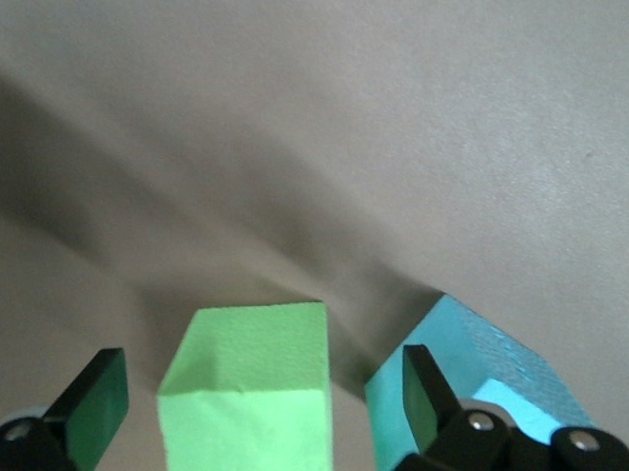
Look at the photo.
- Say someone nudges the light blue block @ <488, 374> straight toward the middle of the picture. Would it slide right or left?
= left
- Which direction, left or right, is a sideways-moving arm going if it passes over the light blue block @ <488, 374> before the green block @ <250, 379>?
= left
